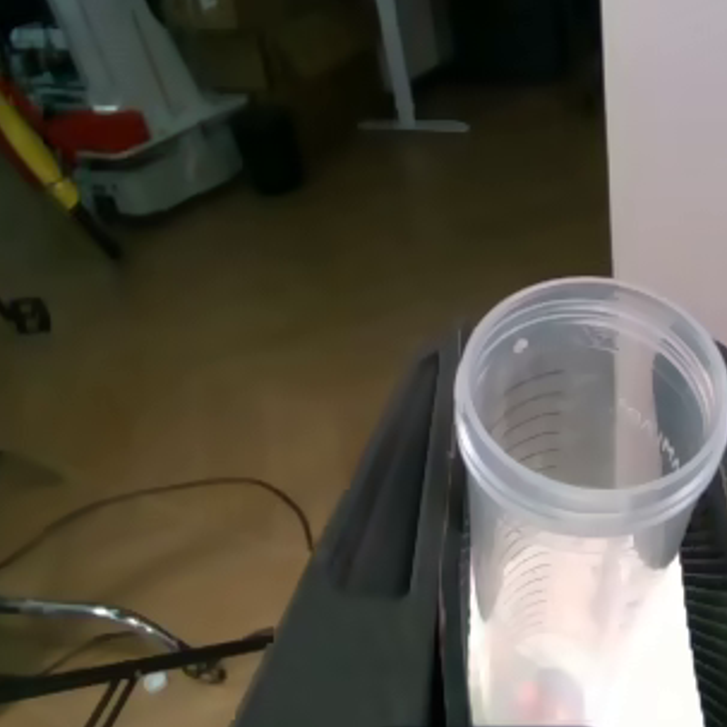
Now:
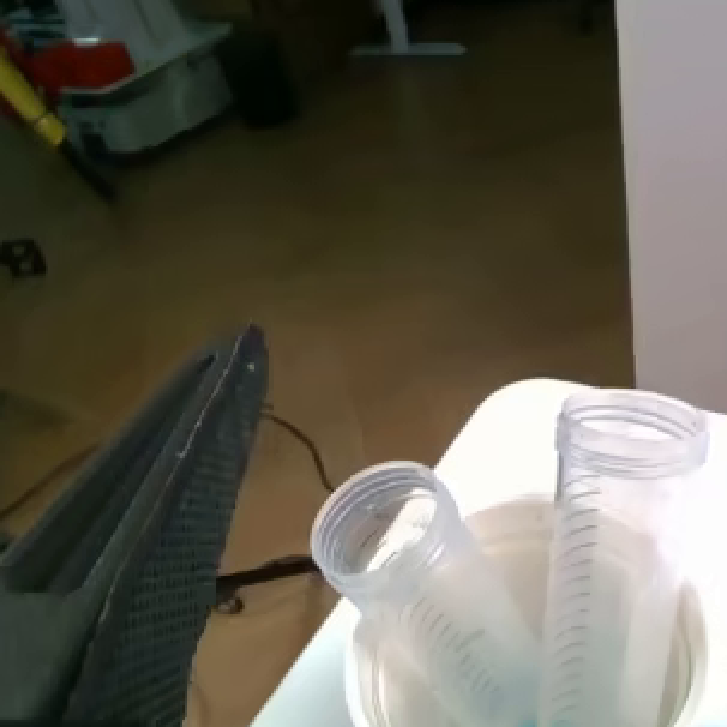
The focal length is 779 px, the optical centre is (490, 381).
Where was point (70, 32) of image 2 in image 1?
[90, 99]
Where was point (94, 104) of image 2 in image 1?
[109, 168]
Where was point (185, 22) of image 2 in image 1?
[202, 93]
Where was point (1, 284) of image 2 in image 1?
[6, 341]
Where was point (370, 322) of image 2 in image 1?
[366, 392]
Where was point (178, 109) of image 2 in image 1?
[190, 174]
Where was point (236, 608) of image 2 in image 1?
[218, 678]
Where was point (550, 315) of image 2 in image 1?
hidden
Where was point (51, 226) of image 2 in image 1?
[59, 285]
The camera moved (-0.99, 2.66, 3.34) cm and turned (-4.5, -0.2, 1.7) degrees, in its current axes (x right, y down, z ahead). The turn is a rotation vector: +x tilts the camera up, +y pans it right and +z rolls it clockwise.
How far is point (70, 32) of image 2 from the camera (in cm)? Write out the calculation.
Same point in image 1: (90, 99)
Lens distortion: small
With the camera's turn undone = (90, 99) rotated by (4.5, 0.2, -1.7) degrees = (71, 41)
Disparity in y = 41 - 32 = 9 px, too small to triangulate
Depth by eye ~ 276.7 cm
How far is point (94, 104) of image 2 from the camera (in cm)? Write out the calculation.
Same point in image 1: (109, 168)
Lens distortion: small
With the camera's turn undone = (109, 168) rotated by (4.5, 0.2, -1.7) degrees = (96, 113)
Disparity in y = 113 - 104 = 9 px, too small to triangulate
Depth by eye ~ 273.1 cm
